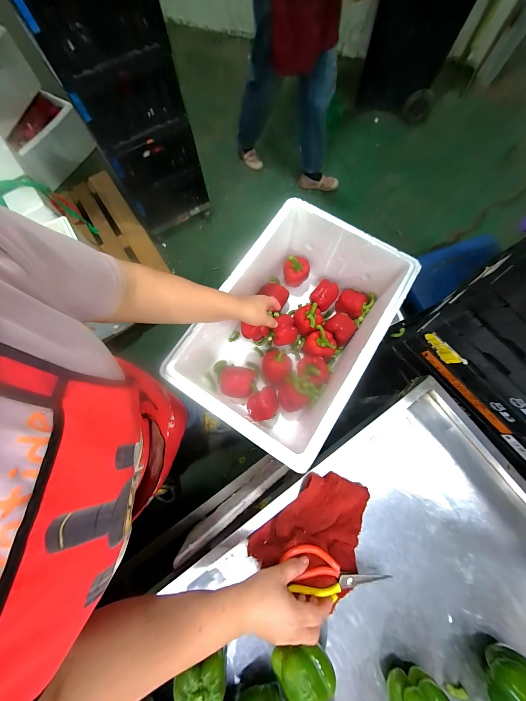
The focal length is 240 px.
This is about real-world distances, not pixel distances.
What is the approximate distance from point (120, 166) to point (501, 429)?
156.2 cm

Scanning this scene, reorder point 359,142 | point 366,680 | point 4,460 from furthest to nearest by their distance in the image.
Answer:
1. point 359,142
2. point 366,680
3. point 4,460

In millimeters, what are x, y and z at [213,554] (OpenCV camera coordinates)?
(-84, 348, 415)

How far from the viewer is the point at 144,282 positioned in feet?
1.168

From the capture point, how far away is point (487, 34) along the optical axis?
61.11 inches

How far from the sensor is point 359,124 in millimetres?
1629

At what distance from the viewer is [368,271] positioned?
2.082 feet

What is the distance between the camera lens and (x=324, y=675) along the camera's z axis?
0.347 metres

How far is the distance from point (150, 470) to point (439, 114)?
2.508 meters

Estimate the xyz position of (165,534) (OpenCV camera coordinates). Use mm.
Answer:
(-372, 699, 927)

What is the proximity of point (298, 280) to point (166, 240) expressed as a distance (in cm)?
104.5

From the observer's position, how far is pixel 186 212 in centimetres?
136.1

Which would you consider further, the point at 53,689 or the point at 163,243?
the point at 163,243

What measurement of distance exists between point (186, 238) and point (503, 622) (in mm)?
1720

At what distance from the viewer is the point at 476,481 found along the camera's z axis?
1.510 feet

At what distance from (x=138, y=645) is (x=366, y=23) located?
3.114 m

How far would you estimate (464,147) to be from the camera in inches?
61.65

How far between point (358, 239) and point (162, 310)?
0.454 meters

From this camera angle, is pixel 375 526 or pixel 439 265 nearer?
pixel 375 526

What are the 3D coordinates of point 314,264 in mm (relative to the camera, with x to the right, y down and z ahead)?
(157, -260, 739)

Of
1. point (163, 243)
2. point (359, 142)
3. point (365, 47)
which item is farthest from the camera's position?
point (365, 47)

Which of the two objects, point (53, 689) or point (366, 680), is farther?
point (366, 680)

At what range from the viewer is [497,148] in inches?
62.15
